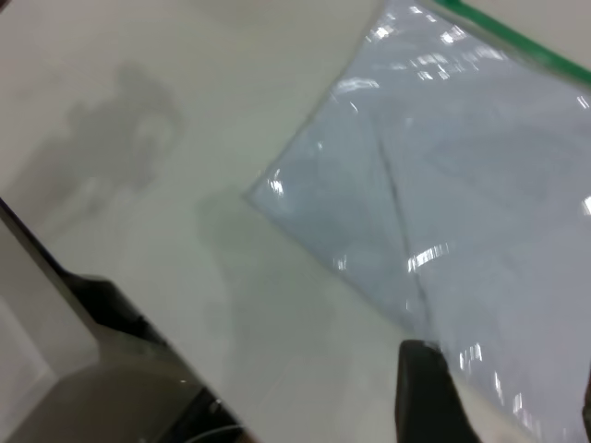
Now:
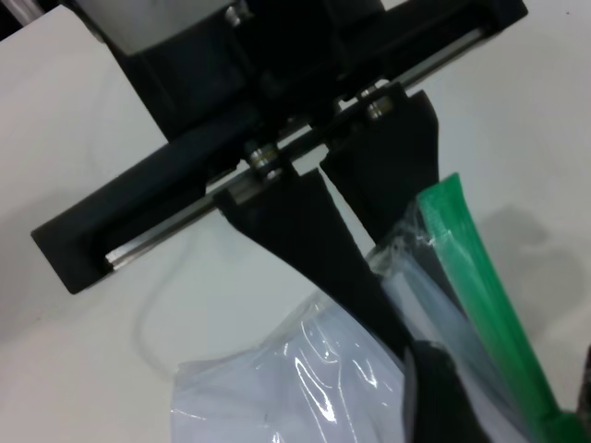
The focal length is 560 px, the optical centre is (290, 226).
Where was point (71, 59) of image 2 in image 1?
[57, 21]
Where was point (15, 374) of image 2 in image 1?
[149, 198]
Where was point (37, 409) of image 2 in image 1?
[177, 205]
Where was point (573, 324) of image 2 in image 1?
[453, 24]
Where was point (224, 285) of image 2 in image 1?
[259, 94]
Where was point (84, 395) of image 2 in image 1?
[204, 184]
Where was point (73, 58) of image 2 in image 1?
[58, 20]
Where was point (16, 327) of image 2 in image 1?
[132, 178]
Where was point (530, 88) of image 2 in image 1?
out of view
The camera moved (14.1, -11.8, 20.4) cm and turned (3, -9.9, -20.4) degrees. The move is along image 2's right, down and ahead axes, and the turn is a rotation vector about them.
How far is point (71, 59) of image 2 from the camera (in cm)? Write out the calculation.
In image 1: (57, 21)
Lens distortion: small
Without the rotation = (57, 21) rotated by (-3, 9.9, 20.4) degrees = (239, 14)
Shift in x = 239 − 71 = 168 px
Pixels from centre = 239 − 290 = -51 px
Depth = (focal length × move right − pixels from centre × move ahead) ÷ shift = (560 × 14.1 − (-51) × 20.4) ÷ 168 = (7896 − (-1040.4)) ÷ 168 = 8936.4 ÷ 168 = 53.2 cm
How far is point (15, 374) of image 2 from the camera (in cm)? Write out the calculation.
In image 1: (149, 198)
Lens distortion: small
Without the rotation = (149, 198) rotated by (-3, 9.9, 20.4) degrees = (260, 198)
Shift in x = 260 − 15 = 245 px
Pixels from centre = 260 − 290 = -30 px
Depth = (focal length × move right − pixels from centre × move ahead) ÷ shift = (560 × 14.1 − (-30) × 20.4) ÷ 245 = (7896 − (-612)) ÷ 245 = 8508 ÷ 245 = 34.7 cm
